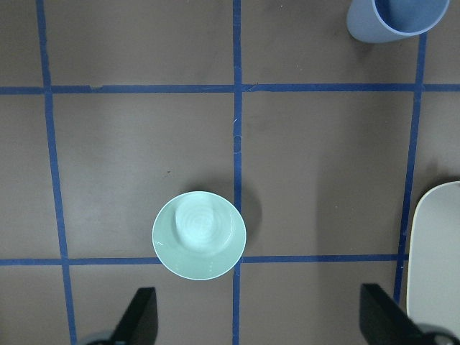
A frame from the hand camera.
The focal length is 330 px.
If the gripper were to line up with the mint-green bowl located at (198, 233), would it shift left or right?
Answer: It's left for the mint-green bowl.
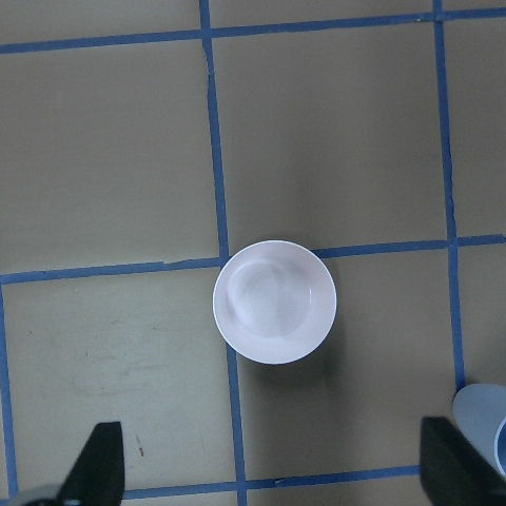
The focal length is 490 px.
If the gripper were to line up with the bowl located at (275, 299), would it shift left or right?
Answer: It's right for the bowl.
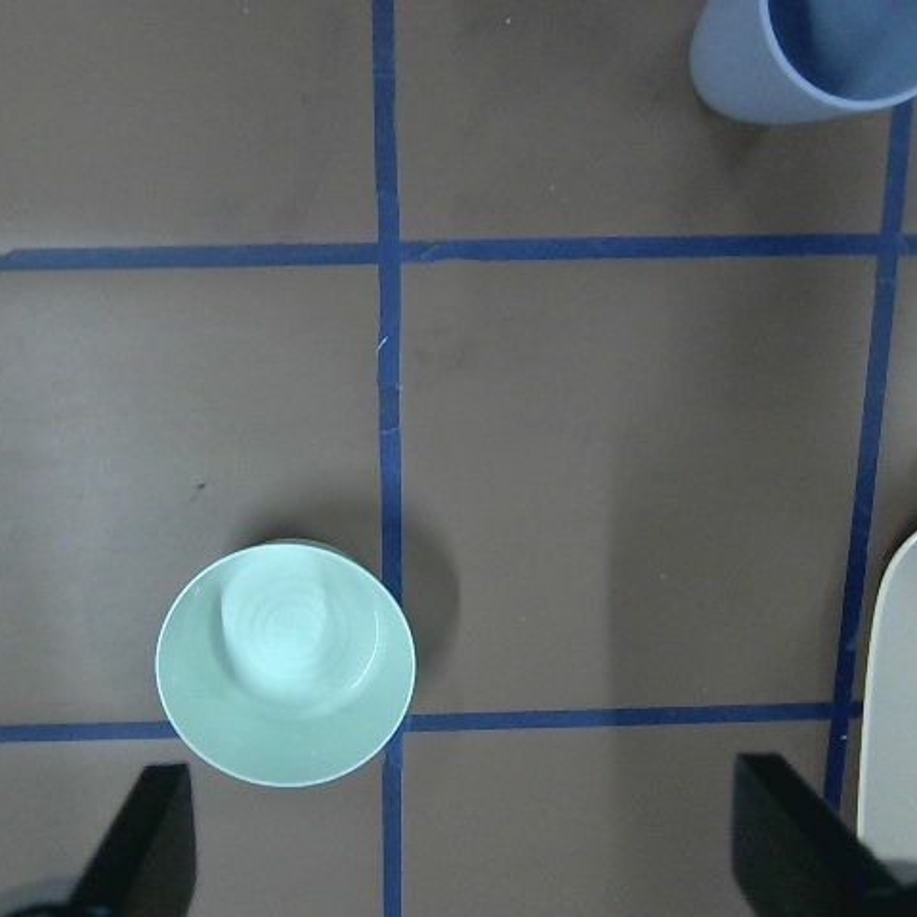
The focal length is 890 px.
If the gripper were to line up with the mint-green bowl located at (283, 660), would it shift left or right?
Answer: It's left for the mint-green bowl.
